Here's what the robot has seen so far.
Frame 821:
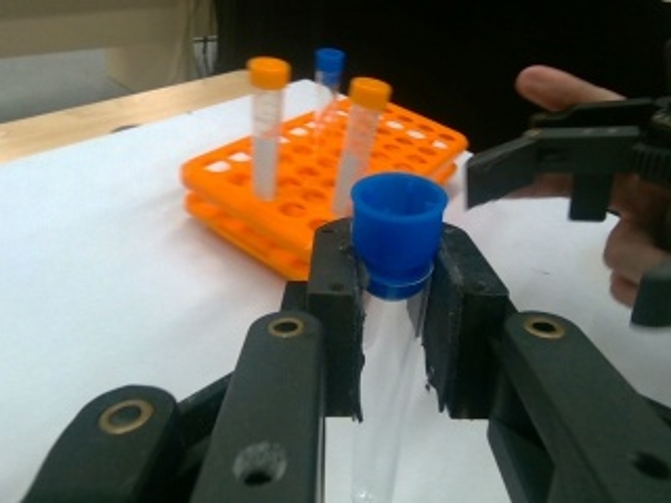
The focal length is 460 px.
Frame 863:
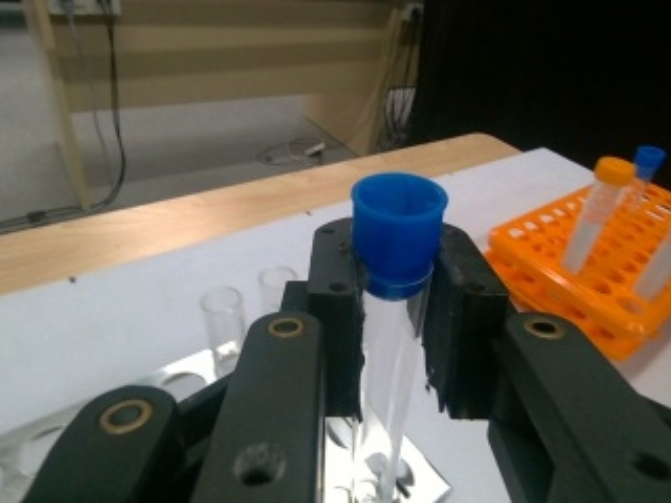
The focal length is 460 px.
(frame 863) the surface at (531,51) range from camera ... 1264 mm
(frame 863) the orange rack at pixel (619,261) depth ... 342 mm
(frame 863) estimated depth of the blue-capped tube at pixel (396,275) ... 89 mm
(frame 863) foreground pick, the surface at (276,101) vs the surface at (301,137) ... The surface at (301,137)
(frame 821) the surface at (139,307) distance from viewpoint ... 267 mm
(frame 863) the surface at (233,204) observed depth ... 458 mm
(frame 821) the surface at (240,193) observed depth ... 288 mm
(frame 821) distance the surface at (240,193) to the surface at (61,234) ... 124 mm
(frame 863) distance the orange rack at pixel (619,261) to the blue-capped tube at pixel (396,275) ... 325 mm
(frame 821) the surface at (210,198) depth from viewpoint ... 294 mm
